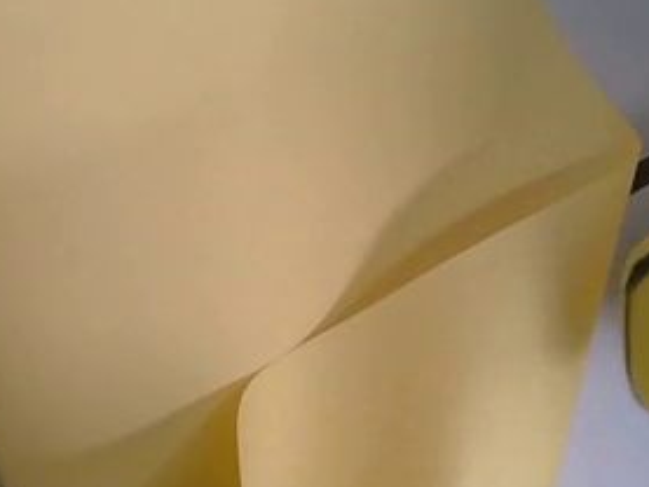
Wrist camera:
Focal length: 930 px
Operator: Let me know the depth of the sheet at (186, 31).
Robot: 4.0 in
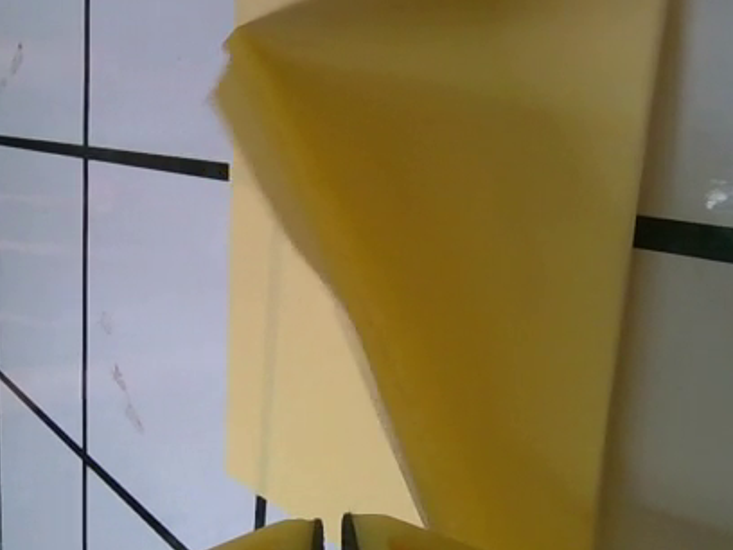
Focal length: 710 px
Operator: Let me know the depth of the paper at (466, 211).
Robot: 4.3 in
